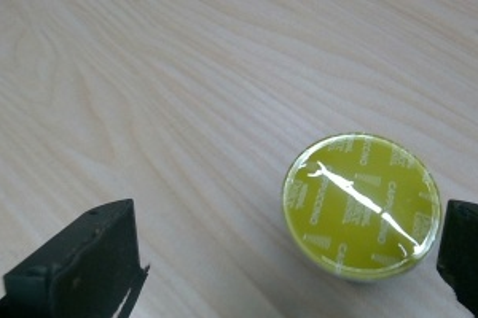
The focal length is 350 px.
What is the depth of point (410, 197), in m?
0.112
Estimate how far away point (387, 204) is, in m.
0.111
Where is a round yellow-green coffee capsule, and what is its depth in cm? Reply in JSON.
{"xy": [360, 194], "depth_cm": 11.3}
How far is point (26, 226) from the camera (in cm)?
16.0
